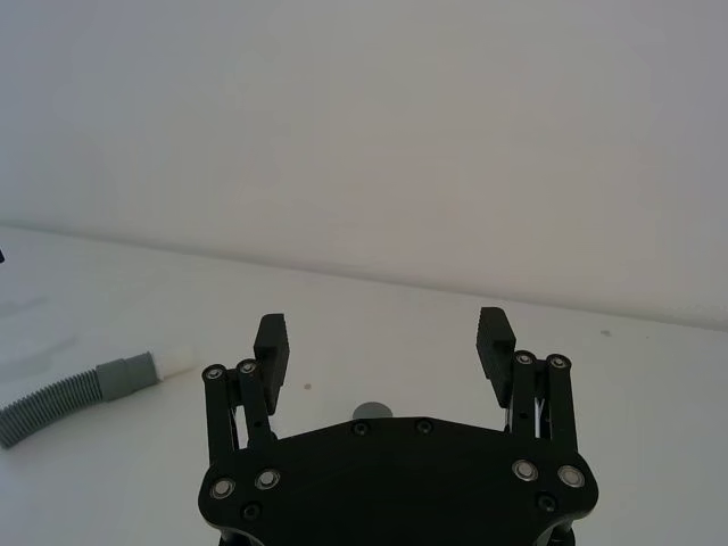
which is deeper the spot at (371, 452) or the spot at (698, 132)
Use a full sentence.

From the camera's viewpoint, the farther of the spot at (371, 452) and the spot at (698, 132) is the spot at (698, 132).

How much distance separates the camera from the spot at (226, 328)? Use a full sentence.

In this image, the depth of the spot at (226, 328) is roughly 42.9 centimeters.

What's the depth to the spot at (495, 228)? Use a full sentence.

The camera sees the spot at (495, 228) at a depth of 47.6 centimeters.

